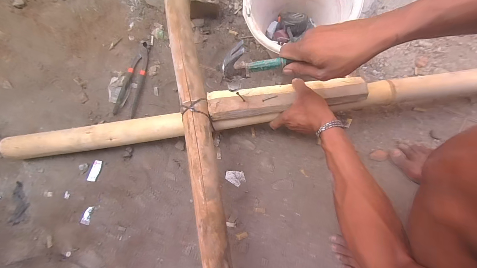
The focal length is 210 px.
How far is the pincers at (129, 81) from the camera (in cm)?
58.1
